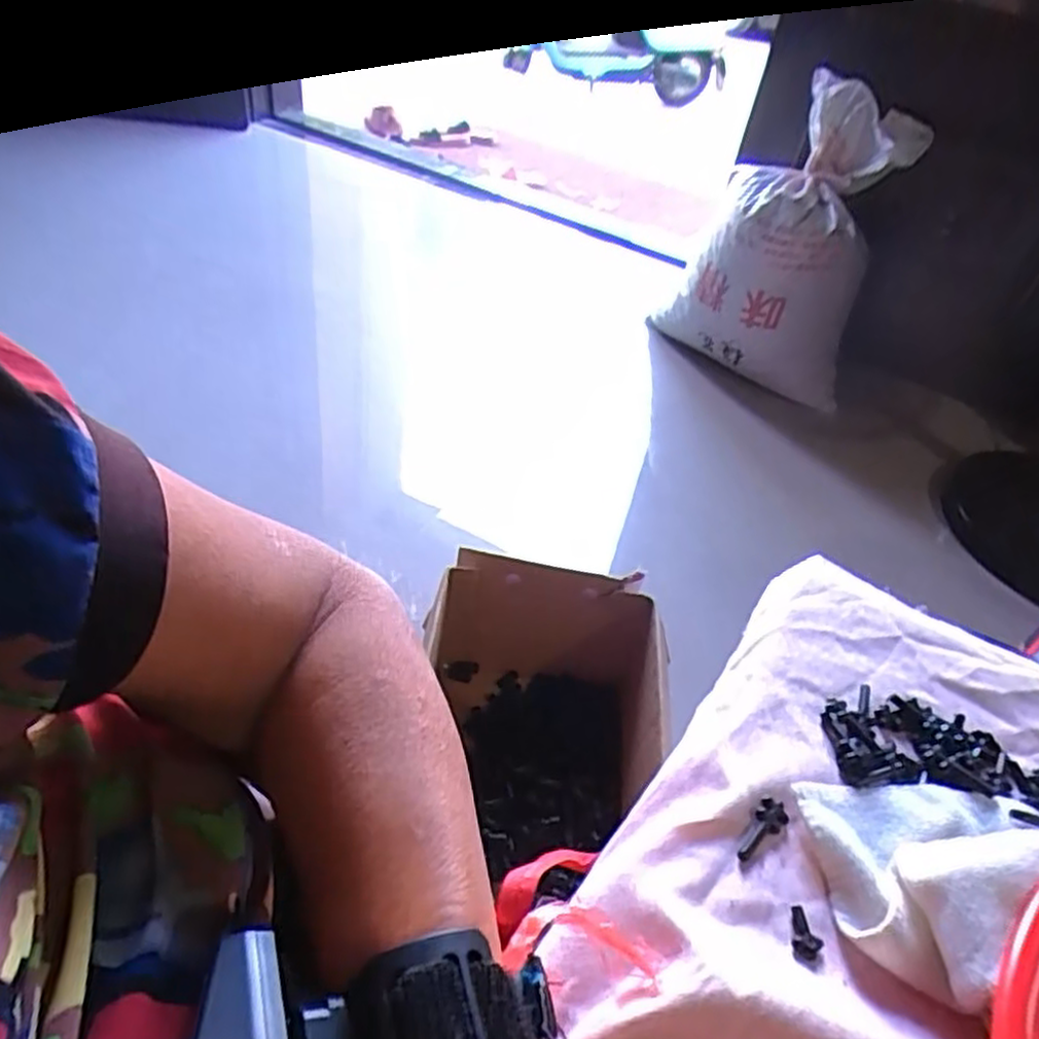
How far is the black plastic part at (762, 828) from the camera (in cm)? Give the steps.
Endpoints: (783, 802), (738, 862)
Real size ≈ 2.9 cm
Size in pixels = √((783 − 738)² + (862 − 802)²) = 75 px
Focal length ≈ 740 px
Depth = focal length × real size ÷ size in pixels = 740 × 2.9 ÷ 75 = 28.6 cm
